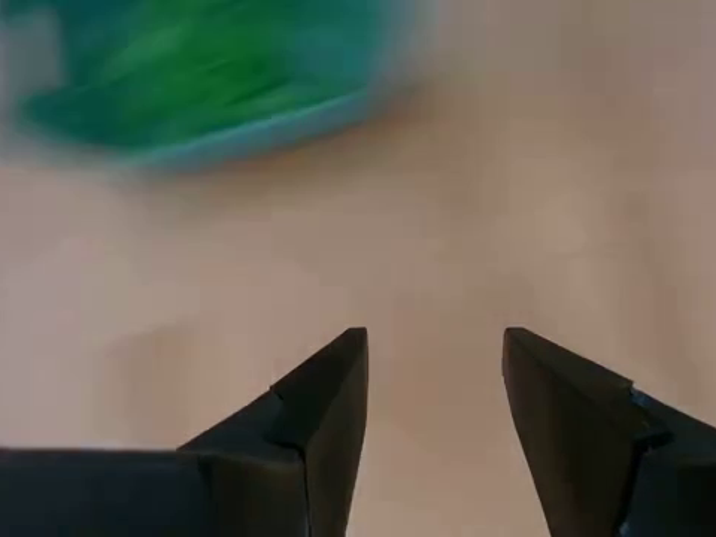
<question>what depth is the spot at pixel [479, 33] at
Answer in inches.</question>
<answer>approximately 8.5 inches</answer>
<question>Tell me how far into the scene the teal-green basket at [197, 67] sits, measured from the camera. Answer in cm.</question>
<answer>approximately 21.4 centimetres</answer>
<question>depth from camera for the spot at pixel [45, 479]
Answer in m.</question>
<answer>approximately 0.037 metres</answer>
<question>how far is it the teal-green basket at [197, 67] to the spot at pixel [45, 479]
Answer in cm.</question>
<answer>approximately 21.0 centimetres</answer>
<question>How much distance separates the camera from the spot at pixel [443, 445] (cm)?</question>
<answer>approximately 19.9 centimetres</answer>
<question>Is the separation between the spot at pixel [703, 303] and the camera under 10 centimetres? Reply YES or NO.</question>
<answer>NO</answer>
